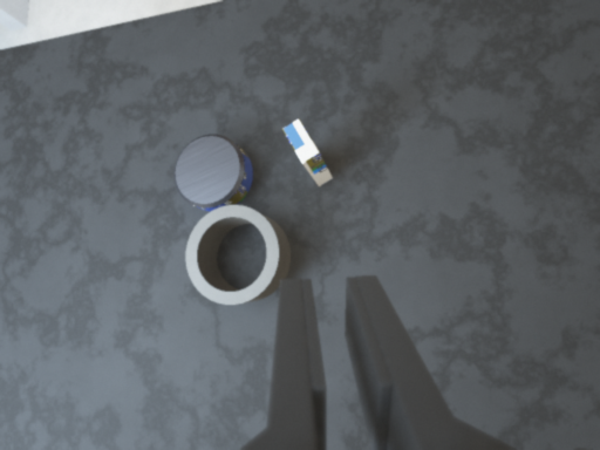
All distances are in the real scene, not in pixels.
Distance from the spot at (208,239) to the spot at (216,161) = 9 cm
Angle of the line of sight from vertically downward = 15°
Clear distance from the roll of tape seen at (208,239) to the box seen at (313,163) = 6 cm
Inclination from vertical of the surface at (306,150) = 89°
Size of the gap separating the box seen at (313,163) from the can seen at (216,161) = 6 cm
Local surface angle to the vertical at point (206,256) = 0°
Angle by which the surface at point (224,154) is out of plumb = 90°
